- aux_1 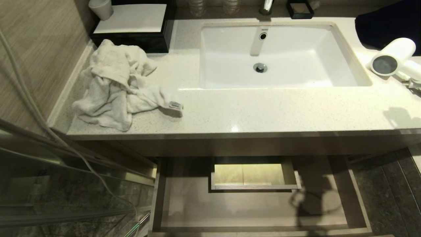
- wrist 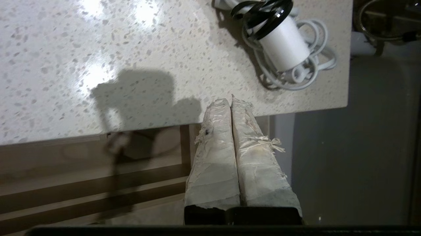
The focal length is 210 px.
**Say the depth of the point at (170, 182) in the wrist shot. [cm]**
81.1

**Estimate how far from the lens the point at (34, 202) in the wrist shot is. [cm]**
63.5

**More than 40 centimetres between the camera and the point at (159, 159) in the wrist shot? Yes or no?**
yes

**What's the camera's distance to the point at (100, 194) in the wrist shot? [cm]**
70.1

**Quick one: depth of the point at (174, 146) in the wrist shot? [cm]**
80.4

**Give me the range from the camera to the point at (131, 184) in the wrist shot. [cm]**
75.0

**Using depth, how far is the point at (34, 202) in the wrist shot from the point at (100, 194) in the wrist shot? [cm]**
17.9

